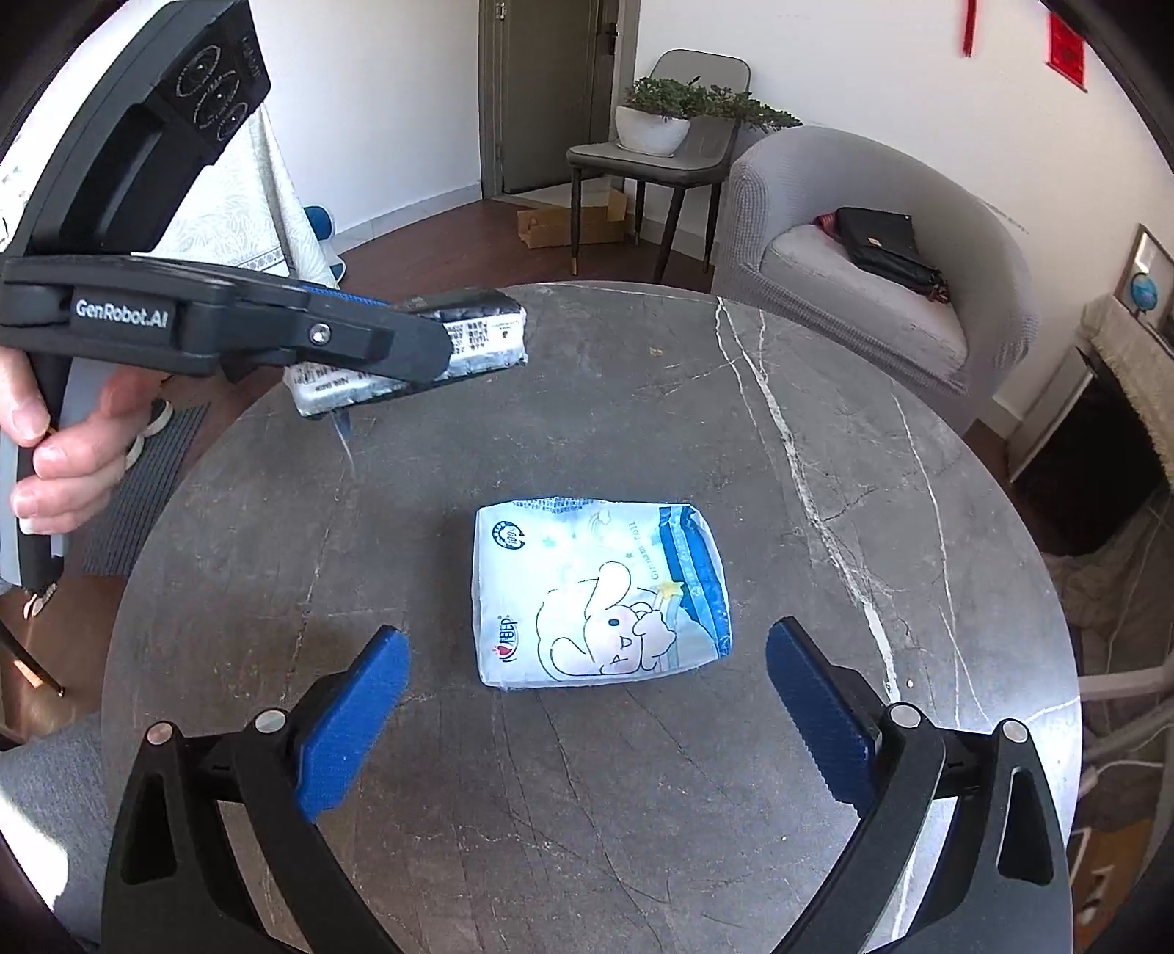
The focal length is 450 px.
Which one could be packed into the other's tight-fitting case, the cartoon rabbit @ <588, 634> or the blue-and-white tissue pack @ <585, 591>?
The cartoon rabbit
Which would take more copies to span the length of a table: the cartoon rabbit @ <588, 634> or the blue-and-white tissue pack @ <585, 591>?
The cartoon rabbit
